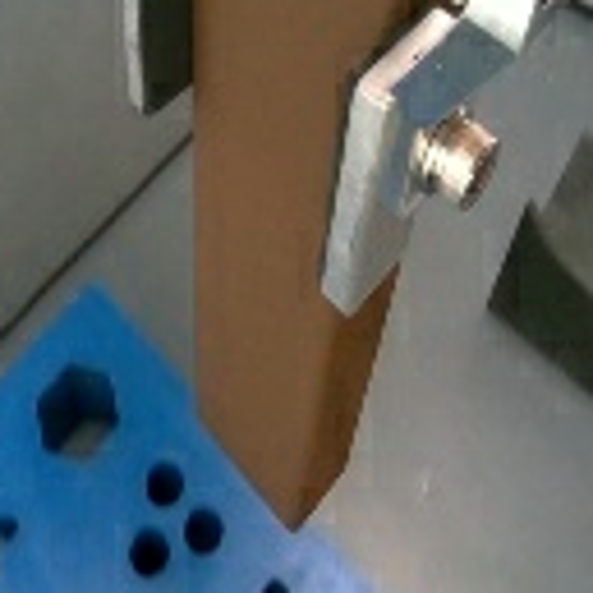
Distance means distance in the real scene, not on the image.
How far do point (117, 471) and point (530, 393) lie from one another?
9.64 inches

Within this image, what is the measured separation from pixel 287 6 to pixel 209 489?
0.245m

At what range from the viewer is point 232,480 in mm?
349

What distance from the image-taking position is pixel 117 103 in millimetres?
464

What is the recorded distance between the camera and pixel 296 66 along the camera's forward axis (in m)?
0.135

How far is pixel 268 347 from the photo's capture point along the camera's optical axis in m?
0.191

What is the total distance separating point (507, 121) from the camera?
534mm

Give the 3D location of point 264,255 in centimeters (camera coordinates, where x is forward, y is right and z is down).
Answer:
(17.2, -0.8, -0.7)

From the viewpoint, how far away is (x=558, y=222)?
48.9 centimetres

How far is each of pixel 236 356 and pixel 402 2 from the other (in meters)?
0.107

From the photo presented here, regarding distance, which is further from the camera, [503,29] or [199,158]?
[199,158]

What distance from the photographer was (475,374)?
1.454 ft

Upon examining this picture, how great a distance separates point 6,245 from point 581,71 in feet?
1.386

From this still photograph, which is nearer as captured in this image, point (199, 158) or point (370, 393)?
point (199, 158)

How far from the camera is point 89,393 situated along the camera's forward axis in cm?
38.9

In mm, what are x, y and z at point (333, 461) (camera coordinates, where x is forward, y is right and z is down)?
(226, 11, 39)

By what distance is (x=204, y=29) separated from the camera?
148 mm

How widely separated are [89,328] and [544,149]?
331 mm

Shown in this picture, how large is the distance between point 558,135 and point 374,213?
1.459 ft

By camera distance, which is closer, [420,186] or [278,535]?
[420,186]

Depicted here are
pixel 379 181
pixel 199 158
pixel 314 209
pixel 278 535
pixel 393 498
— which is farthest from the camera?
pixel 393 498

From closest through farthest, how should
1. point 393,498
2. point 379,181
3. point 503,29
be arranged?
point 503,29 → point 379,181 → point 393,498

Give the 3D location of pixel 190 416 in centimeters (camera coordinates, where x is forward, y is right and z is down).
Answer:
(36.1, -5.4, 4.5)
